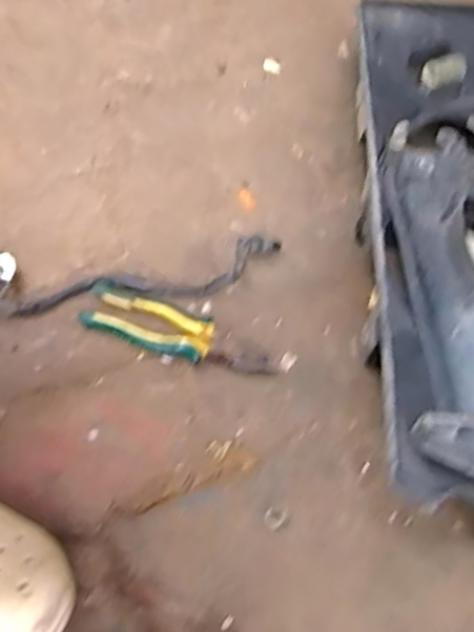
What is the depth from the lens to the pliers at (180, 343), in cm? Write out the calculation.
Edges: (98, 299), (281, 369)
Actual size across the view ≈ 19.1 cm
Size in pixels = √((281 - 98)² + (369 - 299)²) = 196 px
Focal length ≈ 680 px
Depth = focal length × actual size / size in pixels = 680 × 19.1 / 196 = 66.3 cm
